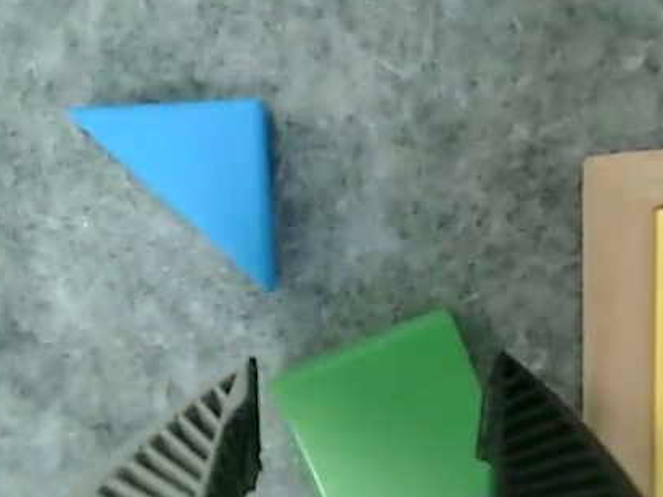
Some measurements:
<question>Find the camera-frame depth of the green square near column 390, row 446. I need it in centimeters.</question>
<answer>Close to 12.3 centimeters.</answer>
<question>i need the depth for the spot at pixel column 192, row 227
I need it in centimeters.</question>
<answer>About 12.8 centimeters.</answer>
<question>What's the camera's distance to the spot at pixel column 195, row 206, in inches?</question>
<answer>About 4.7 inches from the camera.</answer>
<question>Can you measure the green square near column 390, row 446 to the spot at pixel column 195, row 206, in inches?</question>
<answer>2.0 inches</answer>
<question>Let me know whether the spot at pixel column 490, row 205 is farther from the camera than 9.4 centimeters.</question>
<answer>Yes.</answer>
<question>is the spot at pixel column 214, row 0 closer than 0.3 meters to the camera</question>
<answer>Yes.</answer>
